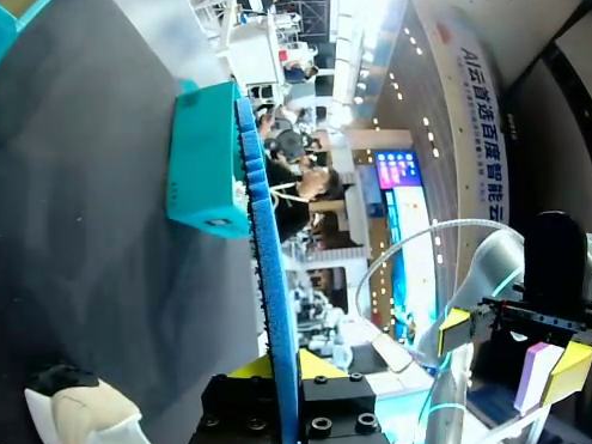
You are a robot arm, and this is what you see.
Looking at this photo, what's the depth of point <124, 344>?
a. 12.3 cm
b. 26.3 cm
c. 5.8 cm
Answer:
b
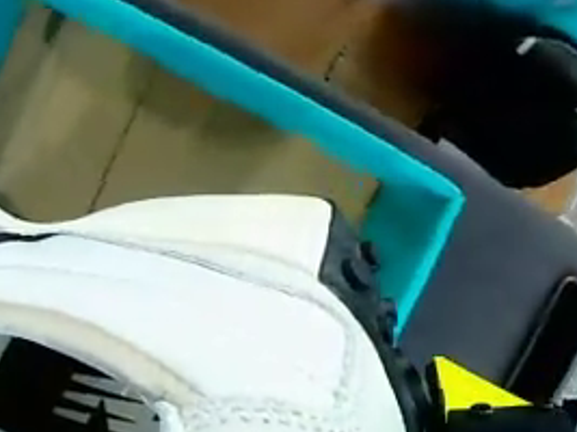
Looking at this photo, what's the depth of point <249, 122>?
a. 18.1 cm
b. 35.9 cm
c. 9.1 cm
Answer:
b
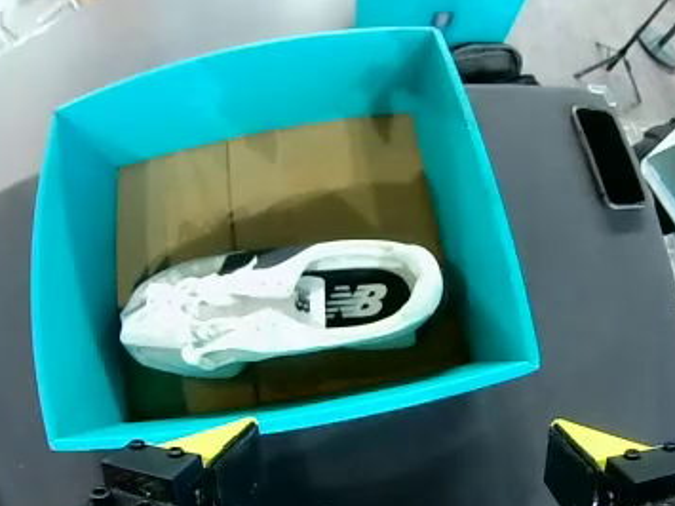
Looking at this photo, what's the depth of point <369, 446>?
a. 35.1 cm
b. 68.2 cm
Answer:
a
